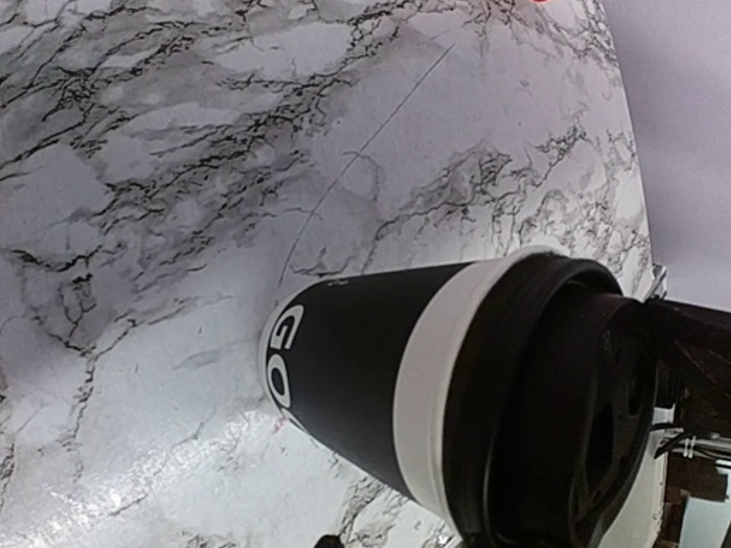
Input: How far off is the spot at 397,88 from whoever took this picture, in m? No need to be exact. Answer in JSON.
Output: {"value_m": 0.24}
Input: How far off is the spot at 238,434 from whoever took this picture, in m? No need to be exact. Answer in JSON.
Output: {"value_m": 0.18}
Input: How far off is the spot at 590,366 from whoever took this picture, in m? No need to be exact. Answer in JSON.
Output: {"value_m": 0.09}
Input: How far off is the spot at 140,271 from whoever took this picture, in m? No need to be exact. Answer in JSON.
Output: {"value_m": 0.16}
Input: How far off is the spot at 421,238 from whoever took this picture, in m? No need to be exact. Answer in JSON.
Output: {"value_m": 0.25}
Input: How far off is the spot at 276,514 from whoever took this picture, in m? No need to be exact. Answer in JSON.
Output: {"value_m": 0.19}
